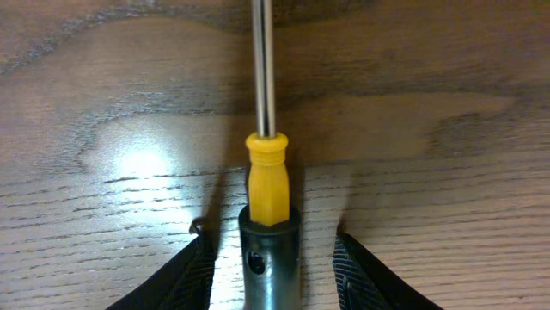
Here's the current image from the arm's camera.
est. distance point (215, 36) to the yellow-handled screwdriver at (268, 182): 3.9cm
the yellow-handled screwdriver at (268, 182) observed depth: 7.3cm
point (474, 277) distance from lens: 10.5cm
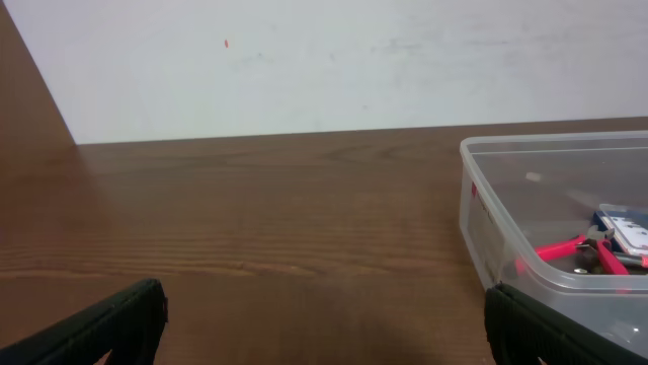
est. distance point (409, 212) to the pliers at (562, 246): 15.4cm
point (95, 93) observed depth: 60.4cm
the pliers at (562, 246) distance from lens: 30.0cm
